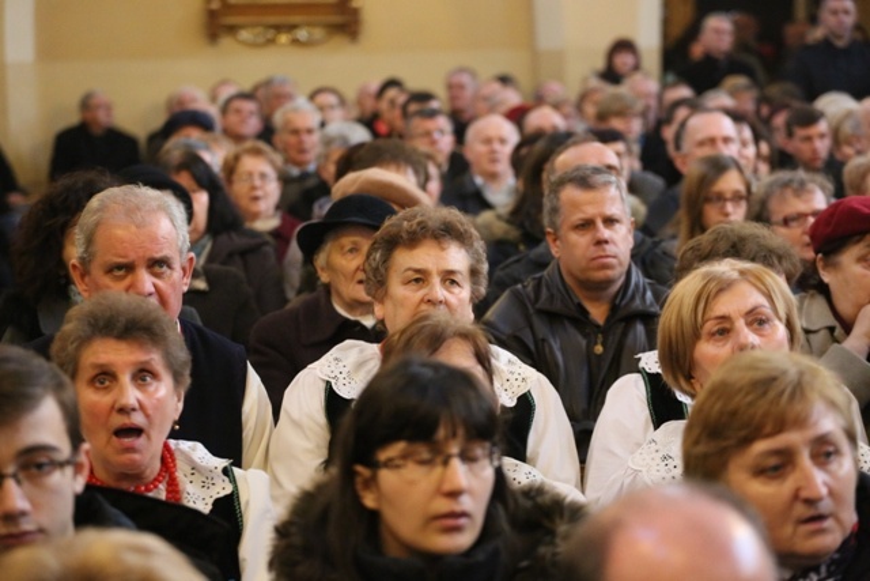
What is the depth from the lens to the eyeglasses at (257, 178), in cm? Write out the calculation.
Edge pixels: (232, 178), (277, 178)
Physical size across the view ~ 23.0 cm
Size in pixels = 277 - 232 = 45 px
Focal length ~ 2800 px
Depth = focal length * physical size / size in pixels = 2800 * 23.0 / 45 = 1431.1 cm
